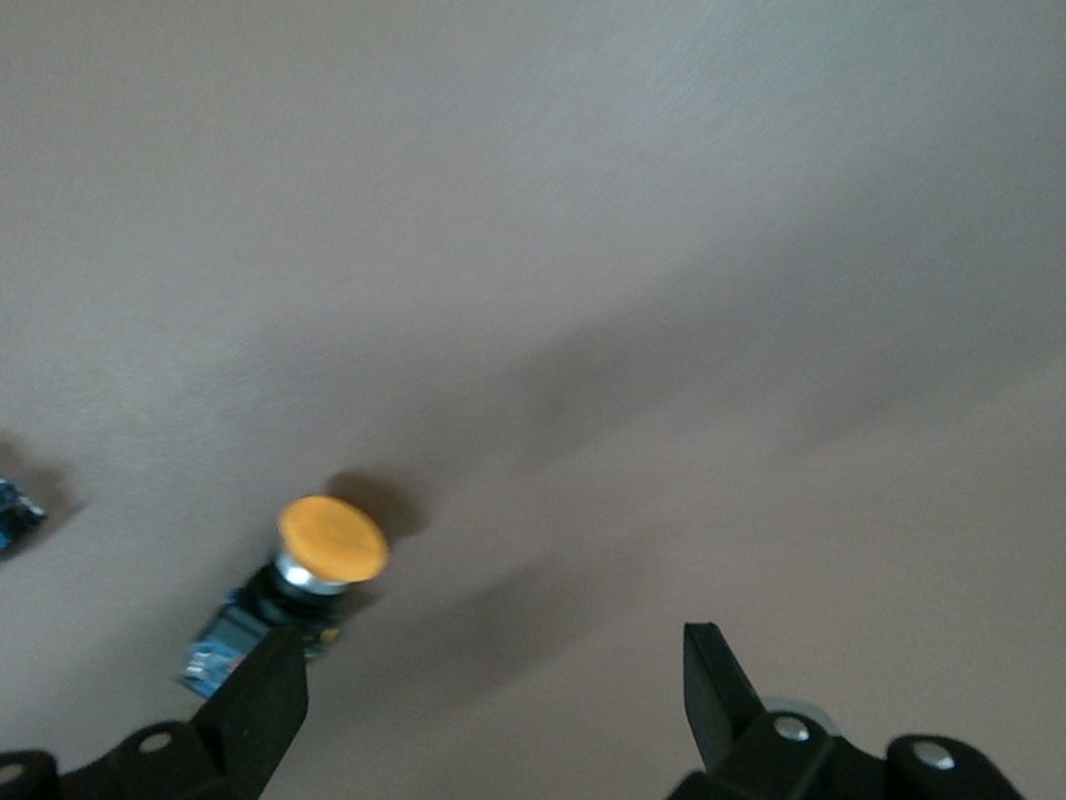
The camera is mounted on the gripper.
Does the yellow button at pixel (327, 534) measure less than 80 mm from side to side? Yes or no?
Yes.
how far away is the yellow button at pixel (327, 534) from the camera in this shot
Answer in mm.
222
